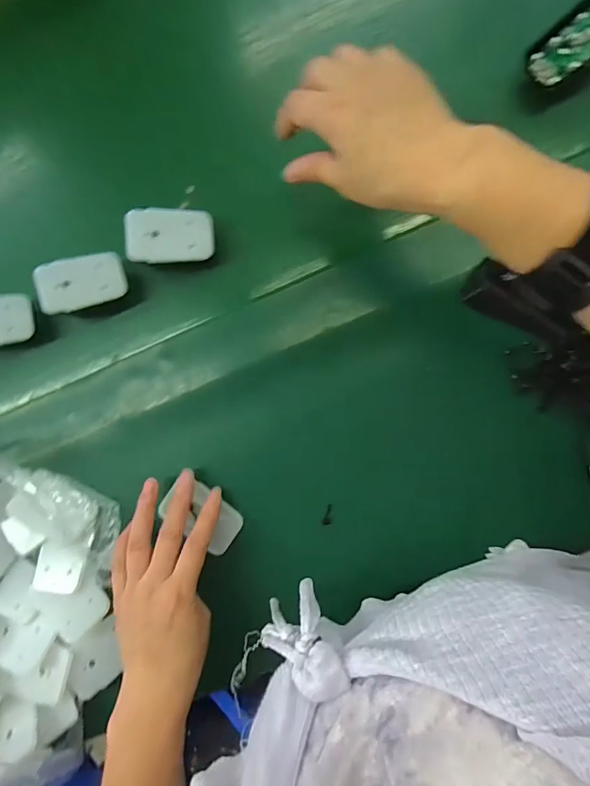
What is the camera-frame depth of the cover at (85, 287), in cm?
35.8
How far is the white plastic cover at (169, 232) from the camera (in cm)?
34.4
